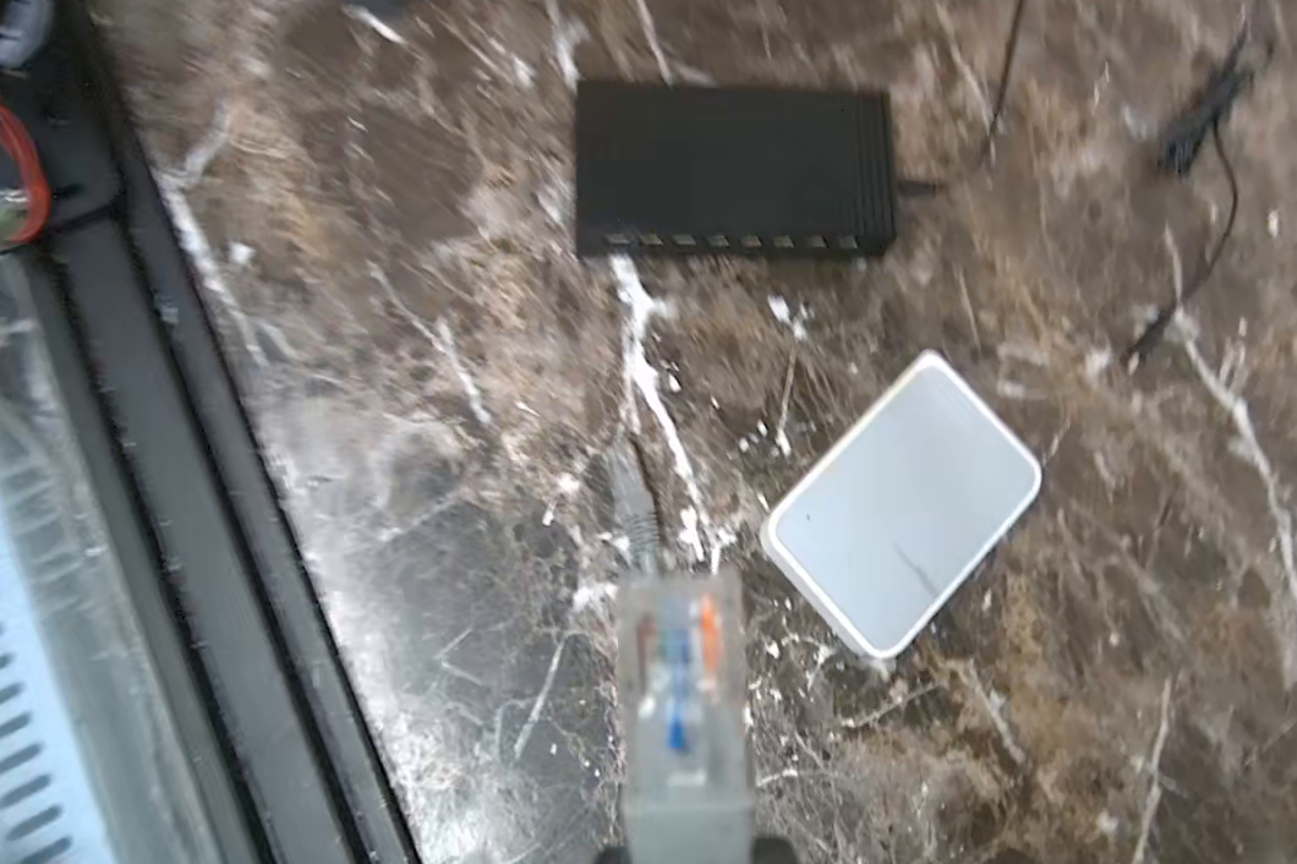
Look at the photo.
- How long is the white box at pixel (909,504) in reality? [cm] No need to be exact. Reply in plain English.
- The maximum extent of the white box at pixel (909,504) is roughly 11 cm.
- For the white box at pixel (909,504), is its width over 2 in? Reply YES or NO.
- YES
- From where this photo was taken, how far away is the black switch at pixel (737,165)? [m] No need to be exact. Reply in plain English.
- The black switch at pixel (737,165) sits 0.35 m from the camera.
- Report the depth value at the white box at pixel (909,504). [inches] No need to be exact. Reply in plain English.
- From the viewpoint of this photo, the white box at pixel (909,504) is 13 in away.
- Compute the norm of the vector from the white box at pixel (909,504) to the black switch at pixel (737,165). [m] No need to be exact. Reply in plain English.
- A straight line from the white box at pixel (909,504) to the black switch at pixel (737,165) would be 0.15 m long.
